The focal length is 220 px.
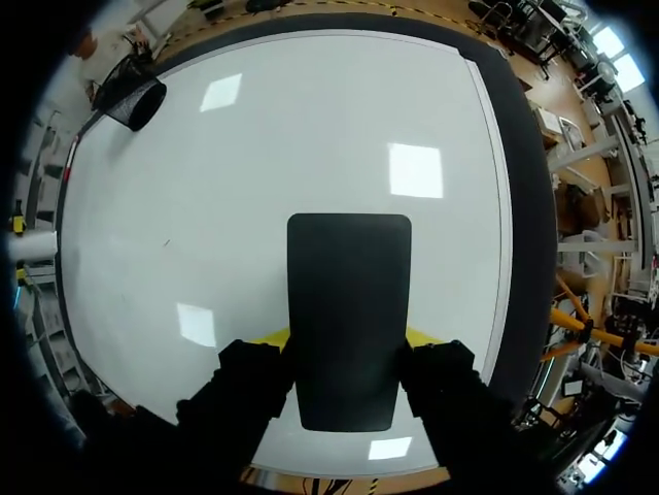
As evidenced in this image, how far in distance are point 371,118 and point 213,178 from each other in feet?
0.500

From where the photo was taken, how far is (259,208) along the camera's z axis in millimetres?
166

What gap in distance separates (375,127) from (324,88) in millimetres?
67

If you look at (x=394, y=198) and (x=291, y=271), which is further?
(x=394, y=198)

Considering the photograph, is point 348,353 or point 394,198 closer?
point 348,353

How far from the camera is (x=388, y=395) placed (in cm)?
8.3

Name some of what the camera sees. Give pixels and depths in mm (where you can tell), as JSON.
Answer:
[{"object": "eraser", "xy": [349, 310], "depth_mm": 83}, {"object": "whiteboard", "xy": [310, 124], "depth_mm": 167}, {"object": "cup", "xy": [132, 98]}]

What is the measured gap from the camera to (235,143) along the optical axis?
16.7 cm

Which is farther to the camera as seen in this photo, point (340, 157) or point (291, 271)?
point (340, 157)

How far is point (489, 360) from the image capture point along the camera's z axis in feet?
0.547

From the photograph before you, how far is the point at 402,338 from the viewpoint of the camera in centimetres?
8.4

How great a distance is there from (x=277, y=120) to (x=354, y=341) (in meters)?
0.187

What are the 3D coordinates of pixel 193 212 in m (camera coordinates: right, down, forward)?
(-0.139, -0.032, 0.166)

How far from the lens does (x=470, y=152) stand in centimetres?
16.7

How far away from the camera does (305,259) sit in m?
0.083

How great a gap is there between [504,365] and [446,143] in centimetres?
24.5

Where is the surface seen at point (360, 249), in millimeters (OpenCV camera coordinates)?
(7, 0, 82)

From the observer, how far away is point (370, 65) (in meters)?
0.168
